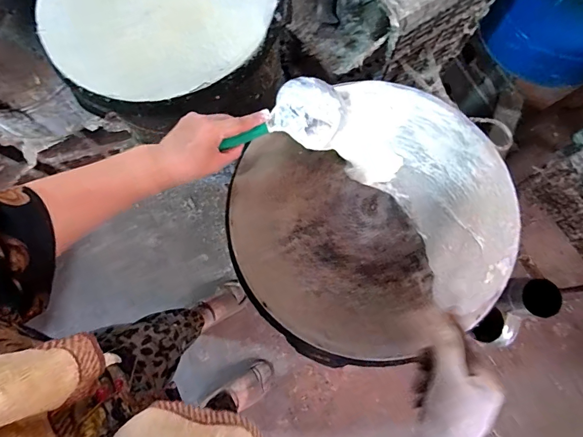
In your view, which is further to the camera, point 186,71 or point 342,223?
point 186,71

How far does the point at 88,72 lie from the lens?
59.1cm

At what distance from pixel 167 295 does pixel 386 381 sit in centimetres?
82.6

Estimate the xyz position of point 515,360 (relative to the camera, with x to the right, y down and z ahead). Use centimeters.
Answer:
(77.1, 49.0, 128.9)

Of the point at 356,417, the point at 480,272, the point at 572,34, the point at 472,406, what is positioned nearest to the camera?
the point at 472,406

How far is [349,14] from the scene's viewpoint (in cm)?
79.9

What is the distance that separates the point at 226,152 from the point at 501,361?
129.5 centimetres

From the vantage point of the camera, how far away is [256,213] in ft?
1.718

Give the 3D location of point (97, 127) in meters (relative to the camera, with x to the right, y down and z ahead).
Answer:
(-0.533, -0.251, 1.027)

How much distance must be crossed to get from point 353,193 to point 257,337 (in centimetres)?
98.7

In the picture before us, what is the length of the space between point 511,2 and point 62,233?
37.40 inches

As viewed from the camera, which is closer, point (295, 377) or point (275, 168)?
point (275, 168)

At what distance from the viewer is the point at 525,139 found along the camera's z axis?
4.432ft

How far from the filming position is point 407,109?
0.537m

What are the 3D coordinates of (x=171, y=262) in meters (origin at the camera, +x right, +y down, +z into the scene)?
(-0.452, 0.165, 1.415)

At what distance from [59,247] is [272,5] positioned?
470 millimetres

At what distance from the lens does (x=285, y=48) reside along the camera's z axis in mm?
837

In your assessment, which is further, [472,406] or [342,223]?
[342,223]

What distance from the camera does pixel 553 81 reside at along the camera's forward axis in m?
0.867

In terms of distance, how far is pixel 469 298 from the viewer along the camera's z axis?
1.576 feet

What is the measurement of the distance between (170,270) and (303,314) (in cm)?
102.9

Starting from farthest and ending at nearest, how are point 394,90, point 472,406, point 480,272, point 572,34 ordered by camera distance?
point 572,34, point 394,90, point 480,272, point 472,406

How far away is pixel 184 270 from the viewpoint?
1.401 meters
